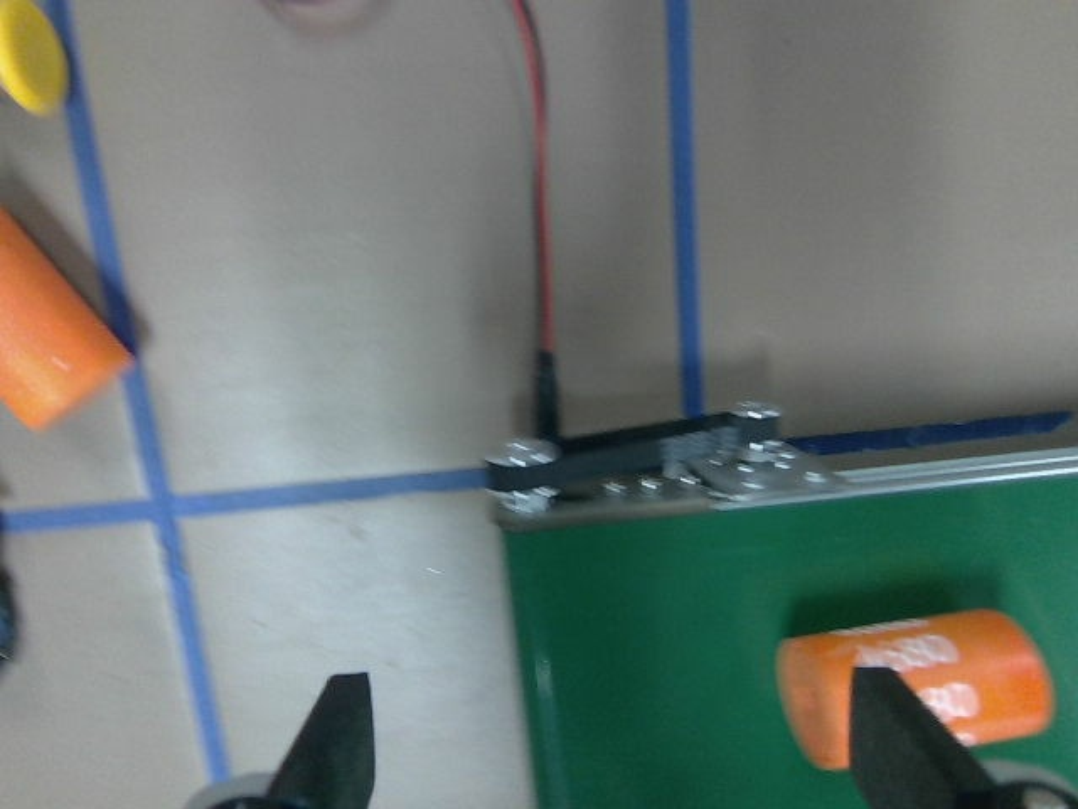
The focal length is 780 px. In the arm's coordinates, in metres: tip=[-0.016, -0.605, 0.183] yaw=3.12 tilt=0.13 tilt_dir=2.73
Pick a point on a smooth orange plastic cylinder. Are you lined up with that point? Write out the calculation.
Smooth orange plastic cylinder: at (61, 354)
Going straight down, the gripper lands at: (535, 498)
Offset right in the picture ≈ -0.181 m
Offset up in the picture ≈ 0.057 m
Picture right, in the arm's axes = (cos(yaw), sin(yaw)) = (cos(3.12), sin(3.12)) = (-1.000, 0.022)
Picture up, in the arm's axes = (-sin(yaw), cos(yaw)) = (-0.022, -1.000)
Move = offset right × picture right + offset up × picture up = -0.181 × (-1.000, 0.022) + 0.057 × (-0.022, -1.000) = (0.180, -0.061) m
New position = tip + move = (-0.016, -0.605) + (0.180, -0.061) = (0.164, -0.666) m
Length of the move = √(0.180² + (-0.061)²) = 0.190 m
Lined up (within 0.02 m)? 0.190 ≥ 0.02, so no
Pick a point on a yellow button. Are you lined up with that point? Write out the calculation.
Yellow button: at (31, 51)
Going straight down, the gripper lands at: (535, 498)
Offset right in the picture ≈ -0.182 m
Offset up in the picture ≈ 0.170 m
Picture right, in the arm's axes = (cos(yaw), sin(yaw)) = (cos(3.12), sin(3.12)) = (-1.000, 0.022)
Picture up, in the arm's axes = (-sin(yaw), cos(yaw)) = (-0.022, -1.000)
Move = offset right × picture right + offset up × picture up = -0.182 × (-1.000, 0.022) + 0.170 × (-0.022, -1.000) = (0.178, -0.174) m
New position = tip + move = (-0.016, -0.605) + (0.178, -0.174) = (0.162, -0.779) m
Length of the move = √(0.178² + (-0.174)²) = 0.249 m
Lined up (within 0.02 m)? 0.249 ≥ 0.02, so no
